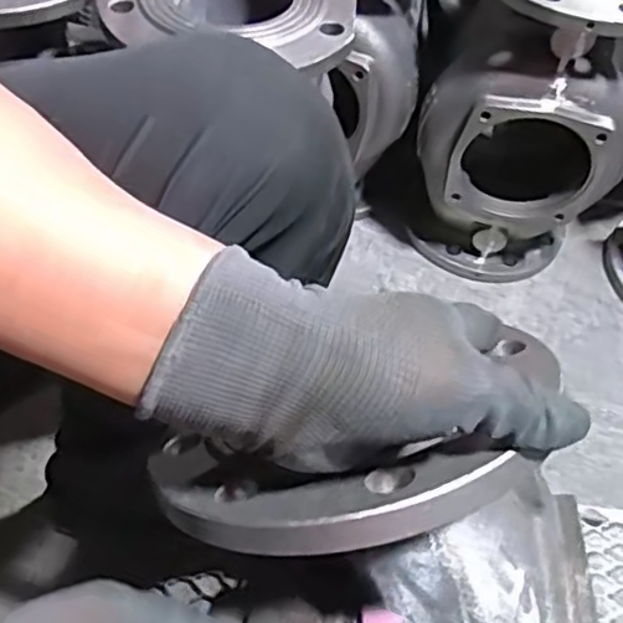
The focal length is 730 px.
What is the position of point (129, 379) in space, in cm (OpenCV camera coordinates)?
(-6.9, 2.6, 28.2)

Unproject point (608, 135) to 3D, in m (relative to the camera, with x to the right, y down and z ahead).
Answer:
(0.287, -0.170, 0.702)

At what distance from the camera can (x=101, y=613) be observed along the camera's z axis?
1.054ft

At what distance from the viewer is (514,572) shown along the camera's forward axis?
33.7cm

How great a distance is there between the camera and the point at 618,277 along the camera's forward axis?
2.957 ft

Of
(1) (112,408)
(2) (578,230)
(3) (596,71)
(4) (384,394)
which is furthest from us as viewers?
(2) (578,230)

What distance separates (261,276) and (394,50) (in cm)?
52.9

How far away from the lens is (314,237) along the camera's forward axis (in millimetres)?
339

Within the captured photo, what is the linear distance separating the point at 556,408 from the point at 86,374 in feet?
0.616

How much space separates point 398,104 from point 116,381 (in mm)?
567

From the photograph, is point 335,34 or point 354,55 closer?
point 335,34

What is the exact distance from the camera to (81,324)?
10.65 inches

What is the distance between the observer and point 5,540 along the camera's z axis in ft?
2.148

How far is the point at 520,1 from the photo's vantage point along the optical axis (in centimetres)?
62.1

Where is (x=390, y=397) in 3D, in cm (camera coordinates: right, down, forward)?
(2.9, 3.1, 27.0)

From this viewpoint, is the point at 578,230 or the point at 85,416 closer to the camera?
the point at 85,416

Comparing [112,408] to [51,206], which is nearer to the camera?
[51,206]

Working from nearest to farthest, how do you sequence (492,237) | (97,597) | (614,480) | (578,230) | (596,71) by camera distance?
1. (97,597)
2. (596,71)
3. (614,480)
4. (492,237)
5. (578,230)

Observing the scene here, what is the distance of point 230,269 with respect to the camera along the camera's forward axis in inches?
10.91

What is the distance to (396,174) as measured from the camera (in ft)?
3.007

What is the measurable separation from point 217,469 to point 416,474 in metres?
0.098

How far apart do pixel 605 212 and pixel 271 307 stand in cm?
86.0
